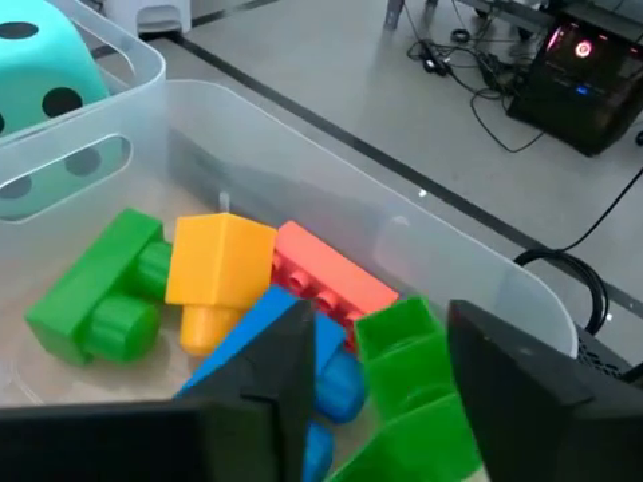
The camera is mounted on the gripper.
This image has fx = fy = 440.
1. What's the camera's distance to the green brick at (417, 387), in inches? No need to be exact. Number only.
5
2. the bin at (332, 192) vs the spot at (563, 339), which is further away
bin at (332, 192)
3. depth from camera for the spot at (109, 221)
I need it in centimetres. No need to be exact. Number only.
22
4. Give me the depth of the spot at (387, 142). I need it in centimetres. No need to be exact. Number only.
166
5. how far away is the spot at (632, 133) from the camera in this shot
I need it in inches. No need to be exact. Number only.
77
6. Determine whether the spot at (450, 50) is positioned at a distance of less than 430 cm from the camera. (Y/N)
Y
